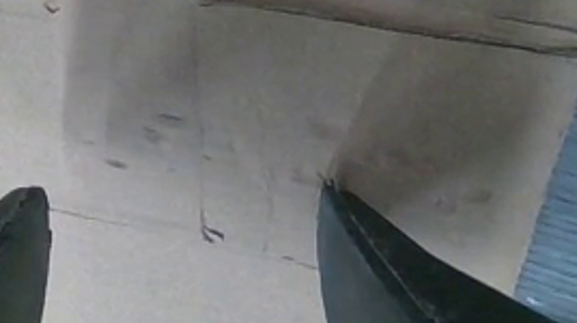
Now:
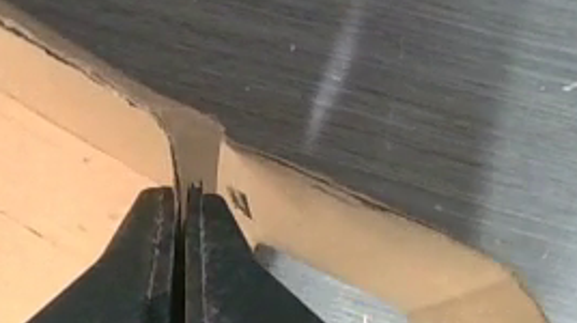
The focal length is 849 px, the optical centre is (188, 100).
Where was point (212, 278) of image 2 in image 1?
on the gripper
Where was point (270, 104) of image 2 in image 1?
out of view
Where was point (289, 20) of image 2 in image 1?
out of view
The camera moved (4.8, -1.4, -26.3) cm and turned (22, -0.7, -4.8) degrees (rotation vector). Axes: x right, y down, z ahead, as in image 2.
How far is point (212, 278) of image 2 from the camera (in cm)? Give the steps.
Match in image 1: it moves with the camera, so can't triangulate
Depth ~ 9.9 cm
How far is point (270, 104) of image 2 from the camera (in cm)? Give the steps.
Match in image 1: out of view, so can't triangulate
Depth ~ 35.0 cm
